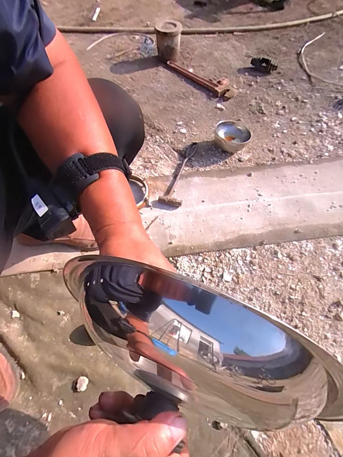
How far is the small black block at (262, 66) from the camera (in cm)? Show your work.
Endpoints: (250, 61), (277, 68)
Physical size ~ 13.3 cm
Size in the image = sqrt((277 - 250)**2 + (68 - 61)**2) = 28 px
Focal length ~ 230 px
Depth = focal length * physical size / size in the image = 230 * 13.3 / 28 = 109.2 cm
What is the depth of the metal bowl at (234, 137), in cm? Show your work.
Endpoints: (214, 136), (251, 136)
Physical size ~ 13.8 cm
Size in the image = 251 - 214 = 37 px
Depth = focal length * physical size / size in the image = 230 * 13.8 / 37 = 85.8 cm
